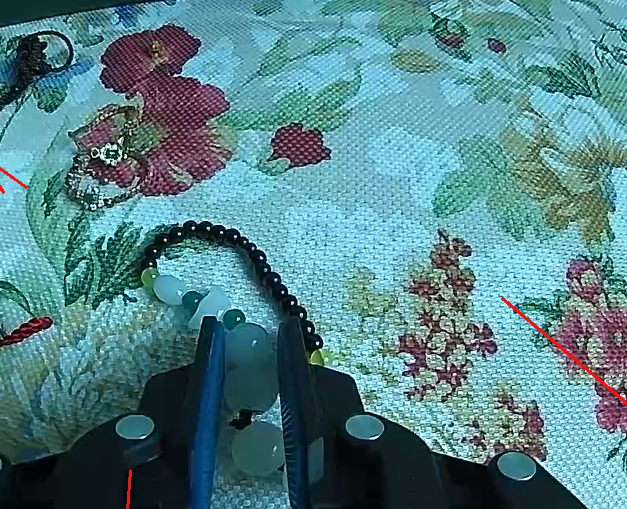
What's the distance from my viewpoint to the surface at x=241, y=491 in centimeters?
11.3 cm

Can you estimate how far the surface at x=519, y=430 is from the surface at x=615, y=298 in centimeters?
5.7 cm

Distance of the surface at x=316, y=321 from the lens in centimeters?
13.8 cm

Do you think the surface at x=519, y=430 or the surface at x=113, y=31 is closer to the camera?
the surface at x=519, y=430

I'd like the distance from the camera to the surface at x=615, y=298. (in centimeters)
14.0 cm

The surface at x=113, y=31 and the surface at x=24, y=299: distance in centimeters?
14.6 cm

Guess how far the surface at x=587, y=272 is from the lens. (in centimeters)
14.5 cm

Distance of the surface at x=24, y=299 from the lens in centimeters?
13.9 cm

